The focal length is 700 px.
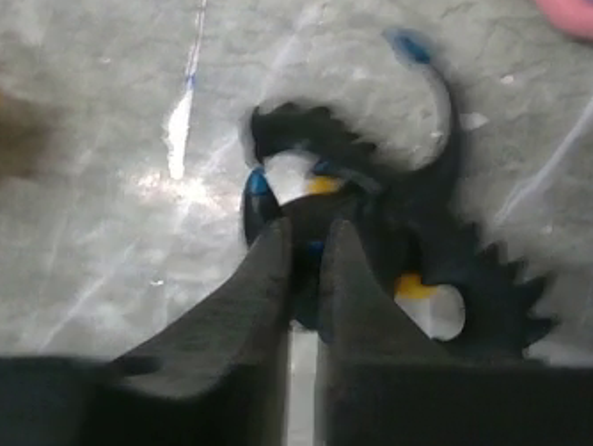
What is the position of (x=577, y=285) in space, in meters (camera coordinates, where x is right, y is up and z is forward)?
(0.081, -0.018, 0.199)

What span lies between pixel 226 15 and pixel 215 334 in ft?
0.456

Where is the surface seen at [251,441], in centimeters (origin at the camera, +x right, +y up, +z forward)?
(-0.4, -2.0, 6.7)

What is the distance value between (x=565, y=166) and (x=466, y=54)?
4.2 cm

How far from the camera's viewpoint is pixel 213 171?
0.216 metres

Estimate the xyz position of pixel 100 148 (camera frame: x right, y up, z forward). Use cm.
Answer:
(-6.2, 2.4, 22.3)

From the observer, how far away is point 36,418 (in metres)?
0.034

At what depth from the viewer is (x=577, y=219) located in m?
0.195

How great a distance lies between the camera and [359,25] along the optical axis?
0.196 meters

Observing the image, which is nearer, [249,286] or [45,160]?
[249,286]

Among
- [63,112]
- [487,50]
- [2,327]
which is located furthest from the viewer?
[2,327]

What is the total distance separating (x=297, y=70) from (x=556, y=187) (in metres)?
0.082

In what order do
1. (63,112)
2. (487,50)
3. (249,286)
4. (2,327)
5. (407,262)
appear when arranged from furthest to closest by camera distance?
(2,327) > (63,112) > (487,50) > (407,262) > (249,286)

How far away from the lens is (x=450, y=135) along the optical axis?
0.193m

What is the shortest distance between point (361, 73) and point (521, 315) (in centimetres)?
8.2

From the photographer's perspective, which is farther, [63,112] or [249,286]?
[63,112]

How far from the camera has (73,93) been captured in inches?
8.69

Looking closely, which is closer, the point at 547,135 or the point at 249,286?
the point at 249,286

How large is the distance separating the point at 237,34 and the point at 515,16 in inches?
3.18

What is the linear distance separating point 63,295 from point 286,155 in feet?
0.303

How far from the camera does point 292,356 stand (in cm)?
10.2

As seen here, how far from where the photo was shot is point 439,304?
0.210 m

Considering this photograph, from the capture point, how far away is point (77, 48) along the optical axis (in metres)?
0.217
